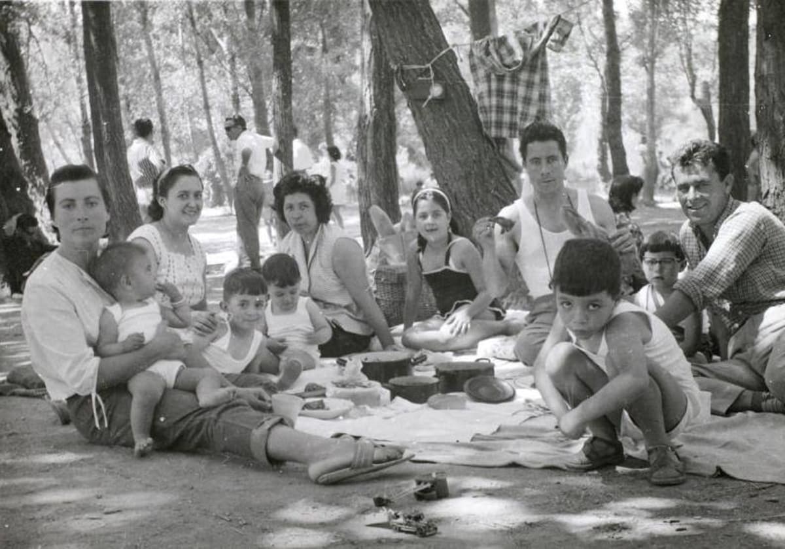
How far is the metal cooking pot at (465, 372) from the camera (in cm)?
518.0
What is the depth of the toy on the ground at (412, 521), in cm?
315.2
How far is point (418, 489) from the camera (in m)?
3.47
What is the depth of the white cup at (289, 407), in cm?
435.9
